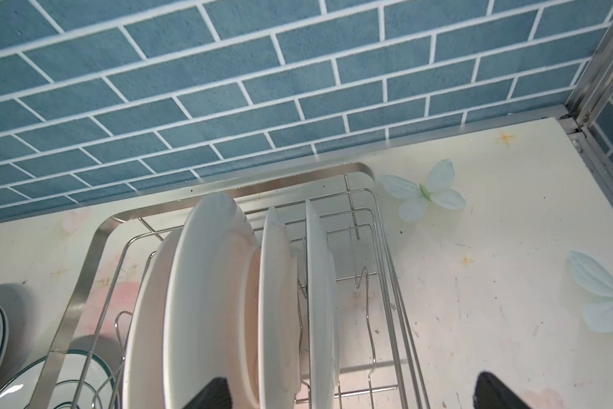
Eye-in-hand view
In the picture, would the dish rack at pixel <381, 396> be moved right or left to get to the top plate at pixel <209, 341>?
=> left
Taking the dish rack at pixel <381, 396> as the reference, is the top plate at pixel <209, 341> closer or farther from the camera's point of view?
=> closer
